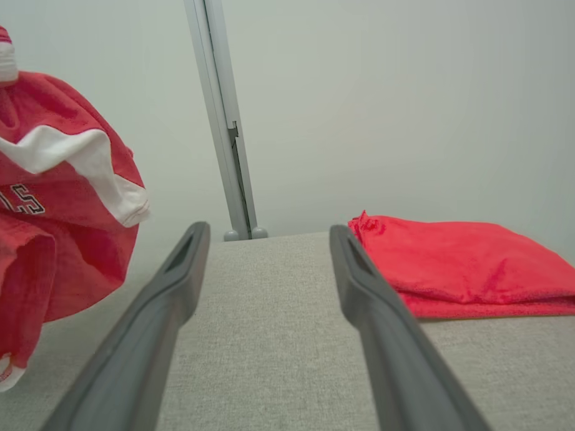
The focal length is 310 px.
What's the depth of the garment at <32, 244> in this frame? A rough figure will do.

The depth is 20 cm.

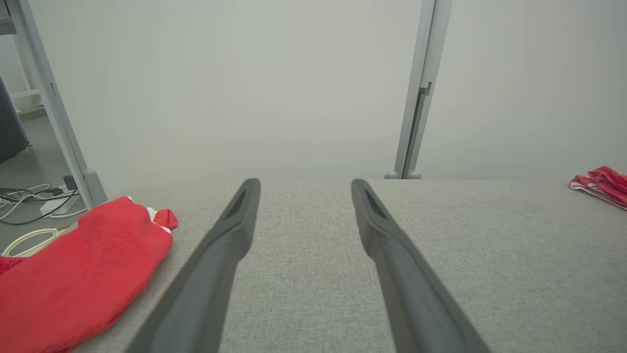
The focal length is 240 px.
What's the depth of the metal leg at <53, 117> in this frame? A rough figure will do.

The depth is 66 cm.

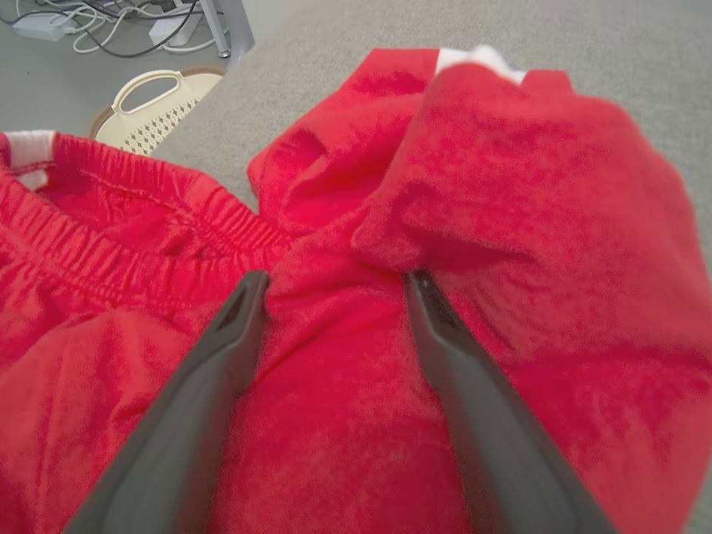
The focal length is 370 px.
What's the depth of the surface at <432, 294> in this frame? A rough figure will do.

The depth is 9 cm.

